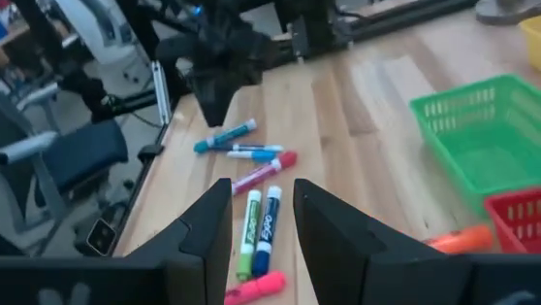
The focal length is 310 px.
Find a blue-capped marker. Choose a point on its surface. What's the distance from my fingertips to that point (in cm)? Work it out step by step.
Where the fingertips would meet: at (263, 188), depth ≈ 10.9 cm
Blue-capped marker: at (267, 234), depth ≈ 36.5 cm
Forward = object depth - fingertip depth = 36.5 - 10.9 = 25.6 cm
Right of the fingertips ≈ 2.9 cm
Down from the fingertips ≈ 9.7 cm
Total distance = √(forward² + right² + down²) = √(25.6² + 2.9² + 9.7²) = 27.5 cm
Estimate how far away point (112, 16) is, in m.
3.267
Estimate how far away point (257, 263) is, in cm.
34.3
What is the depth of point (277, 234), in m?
0.379
